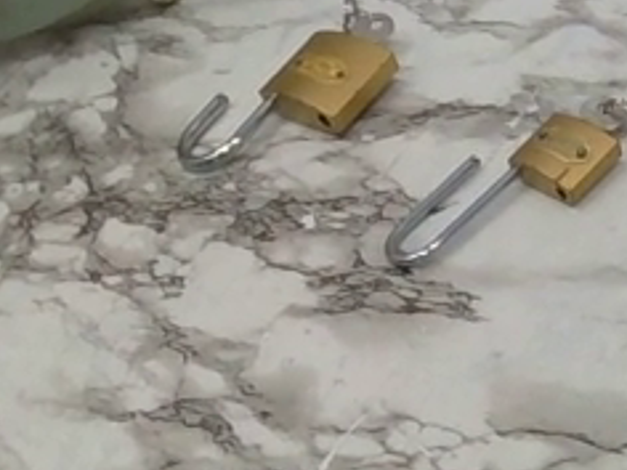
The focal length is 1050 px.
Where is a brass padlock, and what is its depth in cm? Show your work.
Pixel: (341, 73)
Edges: (199, 174), (392, 32)
Span in pixels = sqrt((392 - 199)^2 + (174 - 32)^2) = 240 px
Real span ≈ 10.6 cm
Distance = focal length * real span / span in pixels = 1050 * 10.6 / 240 = 46.4 cm
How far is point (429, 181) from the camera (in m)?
0.395
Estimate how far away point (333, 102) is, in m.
0.421
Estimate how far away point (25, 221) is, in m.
0.475
